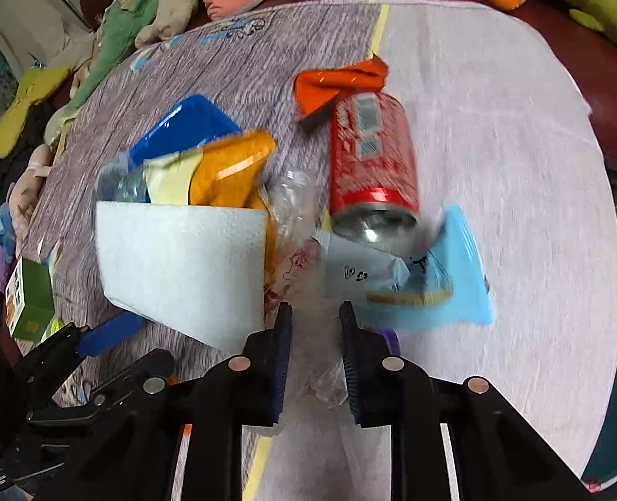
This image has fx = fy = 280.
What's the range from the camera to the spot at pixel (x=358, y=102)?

168 millimetres

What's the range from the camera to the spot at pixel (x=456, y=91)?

206 millimetres

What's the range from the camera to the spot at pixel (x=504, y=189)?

172 millimetres

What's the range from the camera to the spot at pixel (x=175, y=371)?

197 millimetres

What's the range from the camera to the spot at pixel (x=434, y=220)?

180 millimetres

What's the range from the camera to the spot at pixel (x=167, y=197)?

139 millimetres

